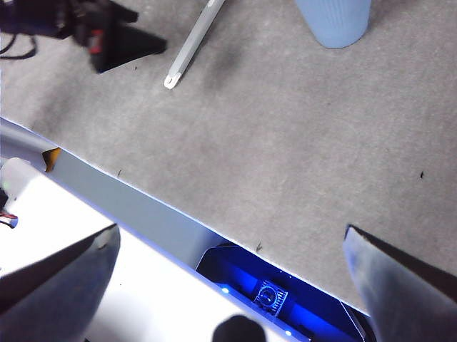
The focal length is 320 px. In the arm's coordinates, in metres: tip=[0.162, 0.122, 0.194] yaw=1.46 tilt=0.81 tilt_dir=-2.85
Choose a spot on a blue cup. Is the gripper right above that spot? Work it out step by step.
Blue cup: pixel (337, 21)
Going straight down, the gripper lands at: (310, 265)
Error right in the image ~ 0.050 m
Error up in the image ~ 0.207 m
Image right, in the arm's axes = (cos(yaw), sin(yaw)) = (cos(1.46), sin(1.46)) = (0.111, 0.994)
Image up, in the arm's axes = (-sin(yaw), cos(yaw)) = (-0.994, 0.111)
Move = error right * image right + error up * image up = 0.050 * (0.111, 0.994) + 0.207 * (-0.994, 0.111) = (-0.200, 0.073) m
Goal = tip + move = (0.162, 0.122) + (-0.200, 0.073) = (-0.038, 0.195) m
Distance to move = sqrt((-0.200)**2 + 0.073**2) = 0.213 m
Lined up (within 0.02 m)? 0.213 >= 0.02, so no
